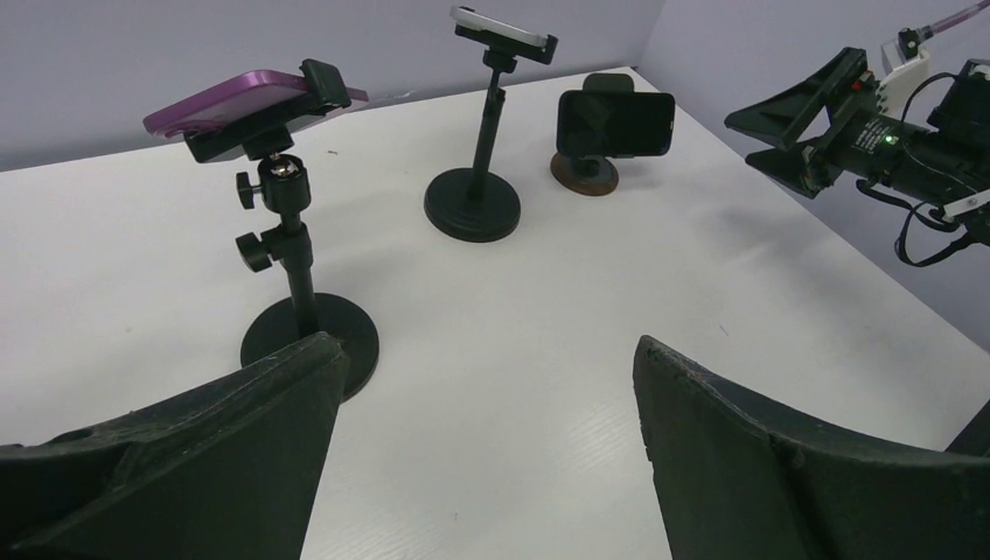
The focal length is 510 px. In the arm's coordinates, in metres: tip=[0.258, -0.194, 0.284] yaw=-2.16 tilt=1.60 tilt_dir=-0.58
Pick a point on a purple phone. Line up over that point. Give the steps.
Purple phone: pixel (259, 88)
Where the gripper would land: below the picture
Gap right in the picture ≈ -0.108 m
Gap up in the picture ≈ 0.132 m
Picture right, in the arm's axes = (cos(yaw), sin(yaw)) = (cos(-2.16), sin(-2.16)) = (-0.556, -0.831)
Picture up, in the arm's axes = (-sin(yaw), cos(yaw)) = (0.831, -0.556)
Move = gap right * picture right + gap up * picture up = -0.108 * (-0.556, -0.831) + 0.132 * (0.831, -0.556) = (0.170, 0.016) m
New position = tip + move = (0.258, -0.194) + (0.170, 0.016) = (0.428, -0.178) m
Length of the move = sqrt(0.170^2 + 0.016^2) = 0.171 m
Already lined up (within 0.02 m)? 0.171 >= 0.02, so no
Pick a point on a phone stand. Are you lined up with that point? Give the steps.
Phone stand: pixel (472, 207)
Where the gripper would land: below the picture
Gap right in the picture ≈ 0.012 m
Gap up in the picture ≈ 0.356 m
Picture right, in the arm's axes = (cos(yaw), sin(yaw)) = (cos(-2.16), sin(-2.16)) = (-0.556, -0.831)
Picture up, in the arm's axes = (-sin(yaw), cos(yaw)) = (0.831, -0.556)
Move = gap right * picture right + gap up * picture up = 0.012 * (-0.556, -0.831) + 0.356 * (0.831, -0.556) = (0.289, -0.208) m
New position = tip + move = (0.258, -0.194) + (0.289, -0.208) = (0.547, -0.402) m
Length of the move = sqrt(0.289^2 + (-0.208)^2) = 0.356 m
Lined up (within 0.02 m)? 0.356 >= 0.02, so no
